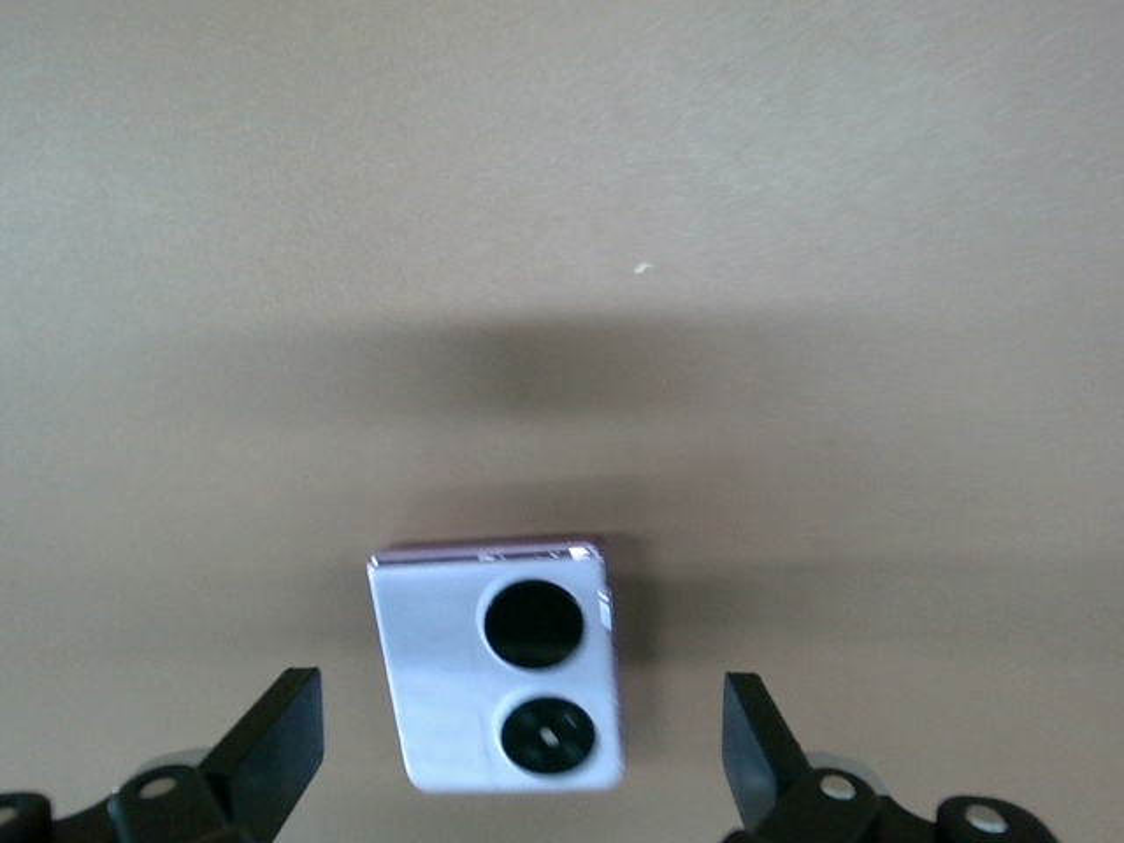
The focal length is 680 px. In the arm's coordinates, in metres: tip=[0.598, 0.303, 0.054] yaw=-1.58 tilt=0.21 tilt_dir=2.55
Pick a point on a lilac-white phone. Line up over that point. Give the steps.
Lilac-white phone: pixel (499, 662)
Where the gripper would land: (549, 597)
Offset right in the image ≈ -0.017 m
Offset up in the image ≈ -0.023 m
Image right, in the arm's axes = (cos(yaw), sin(yaw)) = (cos(-1.58), sin(-1.58)) = (-0.009, -1.000)
Image up, in the arm's axes = (-sin(yaw), cos(yaw)) = (1.000, -0.009)
Move = offset right × image right + offset up × image up = -0.017 × (-0.009, -1.000) + (-0.023) × (1.000, -0.009) = (-0.023, 0.017) m
Goal = tip + move = (0.598, 0.303) + (-0.023, 0.017) = (0.575, 0.320) m
Length of the move = √((-0.023)² + 0.017²) = 0.029 m
Lined up before moving (within 0.02 m)? 0.029 ≥ 0.02, so no
